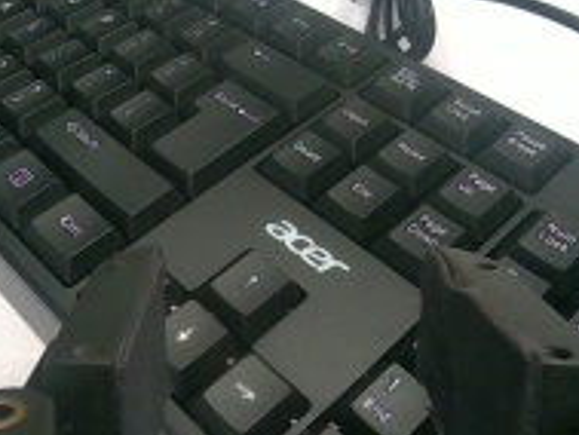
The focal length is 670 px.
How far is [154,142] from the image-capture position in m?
0.184

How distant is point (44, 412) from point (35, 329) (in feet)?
0.337

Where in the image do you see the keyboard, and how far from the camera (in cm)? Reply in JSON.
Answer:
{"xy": [93, 93], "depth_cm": 19.1}

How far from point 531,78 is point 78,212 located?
160mm

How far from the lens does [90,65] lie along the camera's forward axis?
203 mm

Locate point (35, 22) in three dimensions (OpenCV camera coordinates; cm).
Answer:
(-8.3, -6.3, 21.5)

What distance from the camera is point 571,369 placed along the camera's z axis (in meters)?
0.069

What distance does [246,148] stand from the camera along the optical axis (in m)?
0.179

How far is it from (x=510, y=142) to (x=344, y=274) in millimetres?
59

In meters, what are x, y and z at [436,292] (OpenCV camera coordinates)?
(0.020, 0.010, 0.093)

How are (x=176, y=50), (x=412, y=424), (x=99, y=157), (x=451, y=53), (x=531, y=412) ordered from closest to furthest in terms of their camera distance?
(x=531, y=412) < (x=412, y=424) < (x=99, y=157) < (x=176, y=50) < (x=451, y=53)

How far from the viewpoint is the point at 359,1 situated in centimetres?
26.8

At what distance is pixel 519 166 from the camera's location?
0.172 metres

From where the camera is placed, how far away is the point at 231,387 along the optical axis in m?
0.131

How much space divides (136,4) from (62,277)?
11.0 cm

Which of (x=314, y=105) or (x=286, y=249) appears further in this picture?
(x=314, y=105)

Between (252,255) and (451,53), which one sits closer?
(252,255)

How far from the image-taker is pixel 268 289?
147mm
